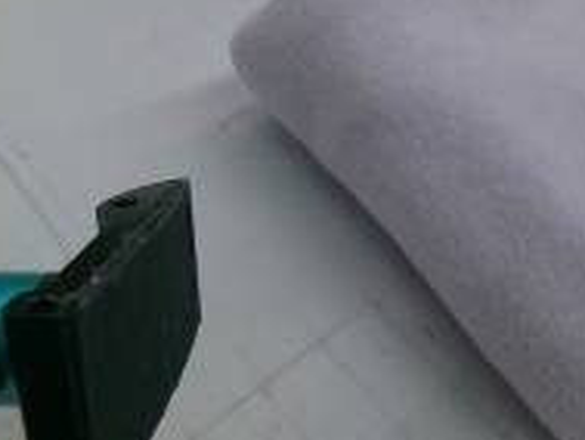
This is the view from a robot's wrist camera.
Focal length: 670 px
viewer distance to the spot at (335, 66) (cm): 17
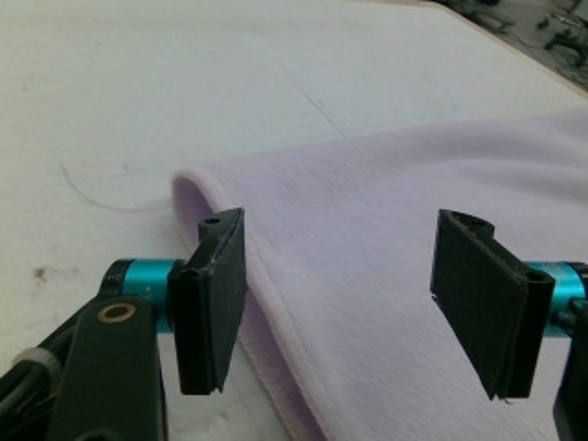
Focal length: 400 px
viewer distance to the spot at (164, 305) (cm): 7
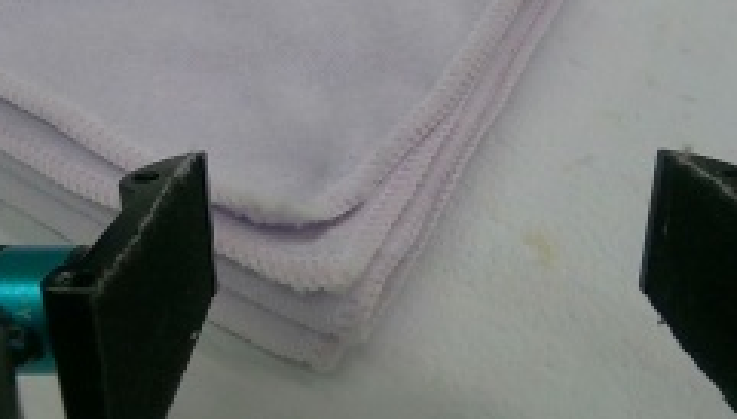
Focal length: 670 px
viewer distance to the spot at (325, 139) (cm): 14
